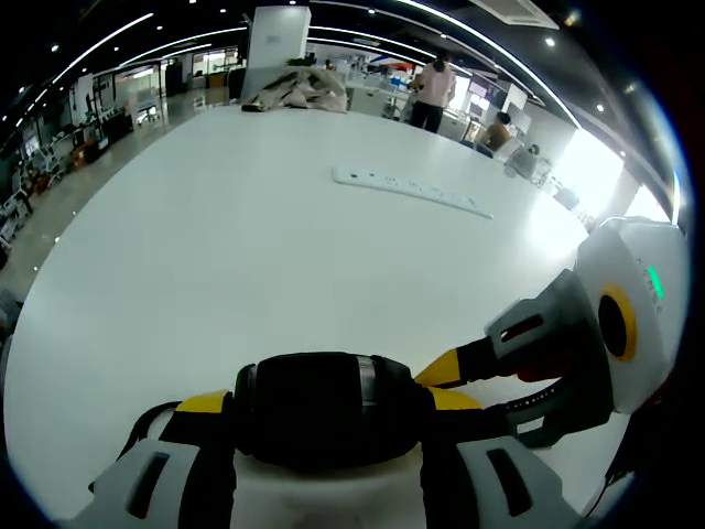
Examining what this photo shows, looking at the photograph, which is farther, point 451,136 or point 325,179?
point 451,136

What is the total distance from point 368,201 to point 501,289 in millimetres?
209

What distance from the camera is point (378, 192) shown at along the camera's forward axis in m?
0.32

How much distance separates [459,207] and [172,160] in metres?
0.52

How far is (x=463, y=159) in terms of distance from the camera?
1.956ft

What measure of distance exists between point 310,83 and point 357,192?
846 millimetres

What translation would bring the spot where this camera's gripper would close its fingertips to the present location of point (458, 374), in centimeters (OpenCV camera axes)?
(6.9, -0.1, 0.4)

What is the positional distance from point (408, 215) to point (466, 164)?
47.3 centimetres

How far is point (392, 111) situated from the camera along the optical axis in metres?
2.61

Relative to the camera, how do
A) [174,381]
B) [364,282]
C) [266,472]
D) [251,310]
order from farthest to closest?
[364,282] → [251,310] → [174,381] → [266,472]

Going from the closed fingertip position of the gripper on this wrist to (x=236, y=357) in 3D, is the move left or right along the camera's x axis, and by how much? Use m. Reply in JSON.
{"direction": "left", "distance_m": 0.075}

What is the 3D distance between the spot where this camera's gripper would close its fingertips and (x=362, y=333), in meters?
0.07

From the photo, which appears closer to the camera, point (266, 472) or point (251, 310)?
point (266, 472)

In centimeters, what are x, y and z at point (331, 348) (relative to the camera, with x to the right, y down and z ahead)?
(-0.6, 5.0, 16.4)

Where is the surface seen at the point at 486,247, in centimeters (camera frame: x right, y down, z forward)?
(21.6, -4.7, 29.3)

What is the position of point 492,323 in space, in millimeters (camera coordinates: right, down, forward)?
(92, 26, 117)

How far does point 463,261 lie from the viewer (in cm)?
25.7

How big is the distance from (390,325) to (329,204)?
0.17 m

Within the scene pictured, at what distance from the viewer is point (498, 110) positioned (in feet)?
7.64

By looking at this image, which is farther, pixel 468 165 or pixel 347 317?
pixel 468 165

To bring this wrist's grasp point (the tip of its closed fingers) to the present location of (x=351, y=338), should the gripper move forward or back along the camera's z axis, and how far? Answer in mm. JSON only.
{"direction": "forward", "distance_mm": 57}

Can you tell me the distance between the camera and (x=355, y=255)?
227 millimetres

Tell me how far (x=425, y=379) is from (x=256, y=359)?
0.375ft

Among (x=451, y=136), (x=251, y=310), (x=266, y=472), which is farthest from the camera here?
(x=451, y=136)

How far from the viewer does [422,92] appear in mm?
2040

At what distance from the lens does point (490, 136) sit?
7.022ft

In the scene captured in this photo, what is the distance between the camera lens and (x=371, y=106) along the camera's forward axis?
249.2 cm
